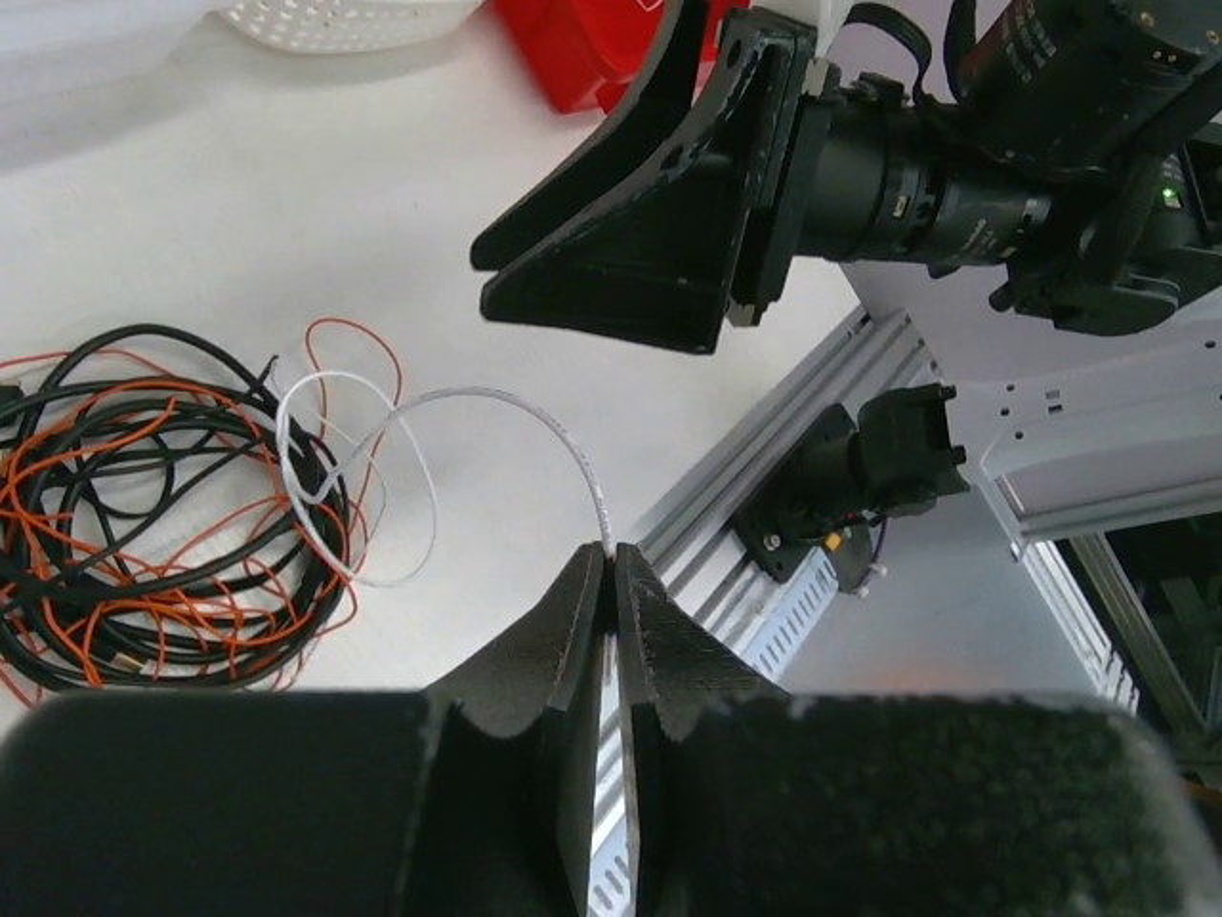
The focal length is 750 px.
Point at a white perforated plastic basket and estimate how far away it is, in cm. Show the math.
Pixel: (371, 33)
Edges: (237, 26), (455, 26)
Size in pixels = 455 - 237 = 218 px
True size: about 14.3 cm
Distance = focal length * true size / size in pixels = 750 * 14.3 / 218 = 49.2 cm
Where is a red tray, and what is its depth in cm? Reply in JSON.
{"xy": [583, 46], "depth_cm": 53.3}
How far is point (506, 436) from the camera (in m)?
0.486
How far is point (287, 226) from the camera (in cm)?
43.3
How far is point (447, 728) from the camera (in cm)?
3.3
